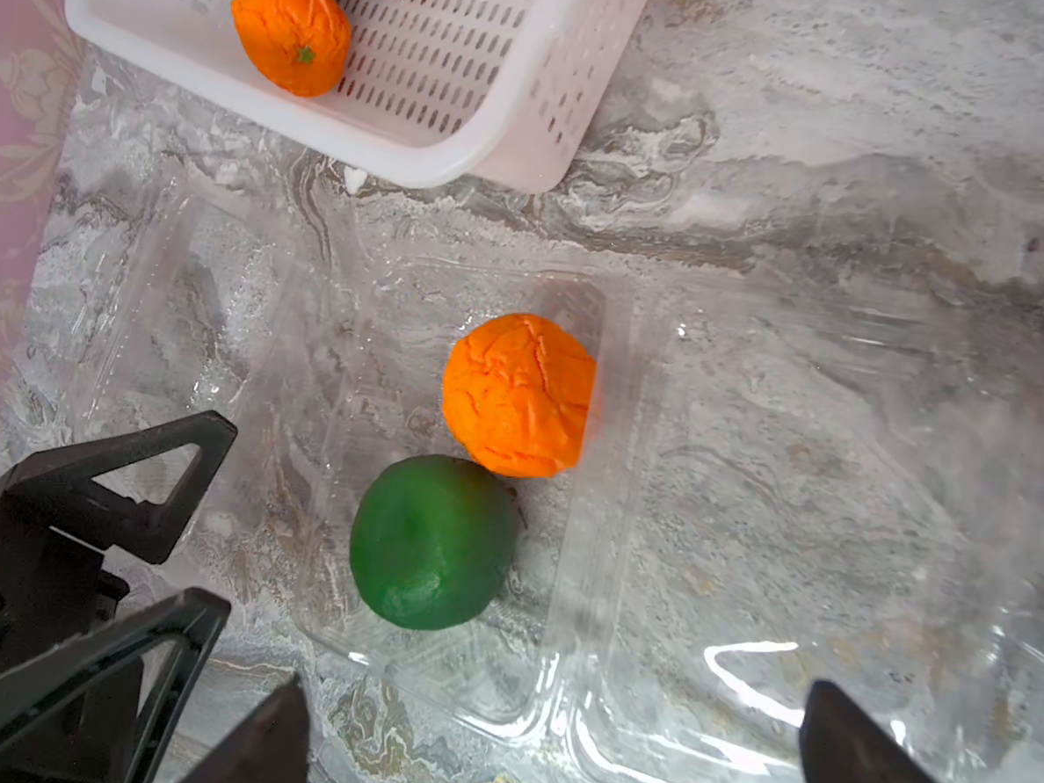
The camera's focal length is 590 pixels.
### If the photo is revealed on screen with an upward wipe, which of the bright orange at pixel (x=518, y=373) or the green fruit at pixel (x=436, y=527) shows up first? Answer in JSON.
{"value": "the green fruit"}

### Once the picture is rotated 180 degrees, which would have the smaller top-origin y pixel value, the green fruit at pixel (x=436, y=527) or the orange fruit at pixel (x=290, y=18)? Answer in JSON.
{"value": "the green fruit"}

### To centre the orange fruit at pixel (x=290, y=18) in a zoomed-in view, which direction should the image itself be dragged, left or right? Answer in JSON.
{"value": "right"}

